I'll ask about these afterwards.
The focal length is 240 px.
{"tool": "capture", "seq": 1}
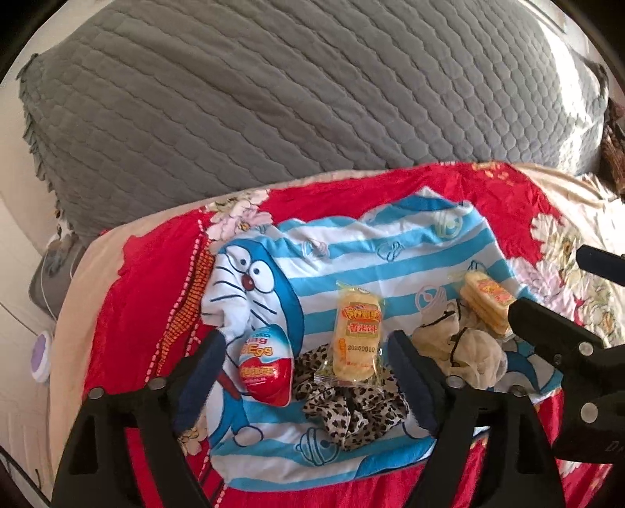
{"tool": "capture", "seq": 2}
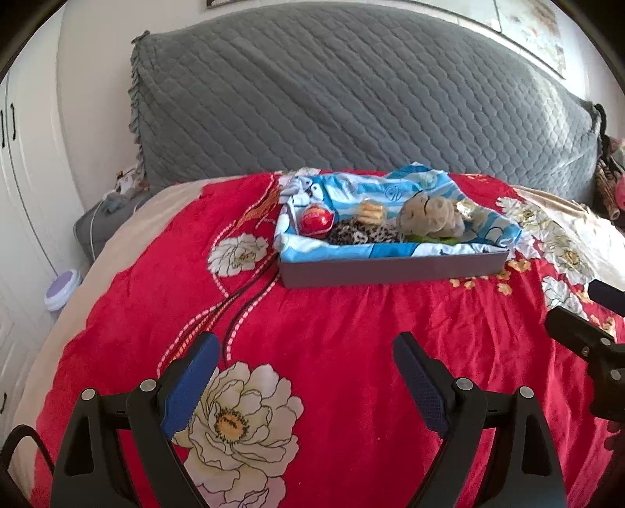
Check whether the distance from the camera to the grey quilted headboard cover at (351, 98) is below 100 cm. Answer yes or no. Yes
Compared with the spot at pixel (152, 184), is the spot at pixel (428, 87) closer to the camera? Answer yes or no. Yes
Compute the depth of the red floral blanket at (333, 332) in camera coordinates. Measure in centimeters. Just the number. 22.6
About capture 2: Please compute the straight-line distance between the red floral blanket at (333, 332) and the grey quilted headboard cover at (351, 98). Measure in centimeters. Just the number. 59.2
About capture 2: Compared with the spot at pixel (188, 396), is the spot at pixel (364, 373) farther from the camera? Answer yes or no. Yes
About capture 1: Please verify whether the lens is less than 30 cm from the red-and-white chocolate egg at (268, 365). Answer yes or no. Yes
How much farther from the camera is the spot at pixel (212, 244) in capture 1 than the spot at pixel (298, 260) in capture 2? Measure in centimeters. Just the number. 6.1
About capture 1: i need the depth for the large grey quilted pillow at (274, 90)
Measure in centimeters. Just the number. 31.7
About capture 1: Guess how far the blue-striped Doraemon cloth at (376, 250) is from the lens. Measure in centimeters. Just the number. 25.2
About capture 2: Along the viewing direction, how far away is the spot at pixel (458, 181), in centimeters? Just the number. 45.8
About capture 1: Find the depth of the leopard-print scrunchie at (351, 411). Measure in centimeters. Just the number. 16.5
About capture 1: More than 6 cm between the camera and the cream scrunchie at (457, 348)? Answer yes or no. Yes
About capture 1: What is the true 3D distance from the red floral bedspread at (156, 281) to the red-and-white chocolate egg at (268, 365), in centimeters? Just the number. 21.3
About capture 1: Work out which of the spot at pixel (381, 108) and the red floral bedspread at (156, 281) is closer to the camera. red floral bedspread at (156, 281)
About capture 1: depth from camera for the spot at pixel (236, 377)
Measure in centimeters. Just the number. 18.7
